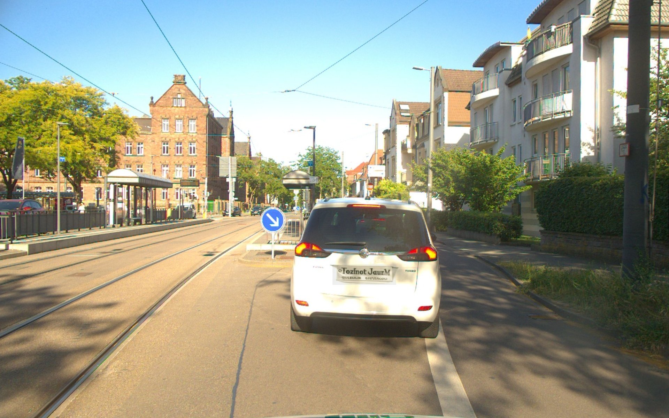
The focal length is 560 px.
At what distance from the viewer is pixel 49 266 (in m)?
14.3

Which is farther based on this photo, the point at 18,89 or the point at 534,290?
the point at 18,89

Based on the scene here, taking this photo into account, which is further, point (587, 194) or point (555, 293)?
point (587, 194)

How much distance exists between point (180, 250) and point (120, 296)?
9.76 meters

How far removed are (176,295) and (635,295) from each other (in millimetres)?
7199

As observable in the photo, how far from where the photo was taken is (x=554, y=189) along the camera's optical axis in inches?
711

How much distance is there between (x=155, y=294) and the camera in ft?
32.1

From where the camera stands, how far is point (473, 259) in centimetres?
1754

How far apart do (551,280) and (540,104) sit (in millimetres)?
18974

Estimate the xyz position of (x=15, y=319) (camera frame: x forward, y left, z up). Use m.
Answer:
(7.58, 4.37, -1.47)

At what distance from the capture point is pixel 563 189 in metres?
17.4

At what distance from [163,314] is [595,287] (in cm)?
651

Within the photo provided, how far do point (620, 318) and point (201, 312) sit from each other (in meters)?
5.76

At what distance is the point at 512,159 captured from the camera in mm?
28451

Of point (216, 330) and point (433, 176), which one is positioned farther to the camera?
point (433, 176)

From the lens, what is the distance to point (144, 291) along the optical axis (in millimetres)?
10185

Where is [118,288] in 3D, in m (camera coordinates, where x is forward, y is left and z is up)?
(10.52, 4.13, -1.47)

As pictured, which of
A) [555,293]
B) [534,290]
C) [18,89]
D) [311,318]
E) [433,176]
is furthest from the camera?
[18,89]

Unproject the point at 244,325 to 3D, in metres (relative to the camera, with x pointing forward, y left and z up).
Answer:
(7.33, 1.24, -1.49)

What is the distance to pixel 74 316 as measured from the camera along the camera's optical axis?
26.0 ft

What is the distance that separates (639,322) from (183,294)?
7.02 meters

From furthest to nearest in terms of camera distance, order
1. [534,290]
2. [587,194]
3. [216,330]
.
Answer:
[587,194] → [534,290] → [216,330]

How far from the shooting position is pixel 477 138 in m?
37.1
